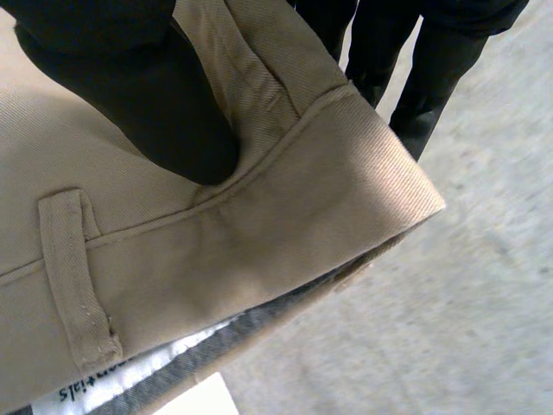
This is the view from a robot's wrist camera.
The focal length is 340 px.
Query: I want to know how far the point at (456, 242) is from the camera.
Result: 59.0 cm
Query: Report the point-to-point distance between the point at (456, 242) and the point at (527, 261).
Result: 10.8 cm
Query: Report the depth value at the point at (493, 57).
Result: 61.7 cm
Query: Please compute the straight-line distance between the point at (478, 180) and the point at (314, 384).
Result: 47.1 cm
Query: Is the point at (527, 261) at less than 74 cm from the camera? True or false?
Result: true
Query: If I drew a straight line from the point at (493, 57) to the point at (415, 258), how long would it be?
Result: 39.5 cm
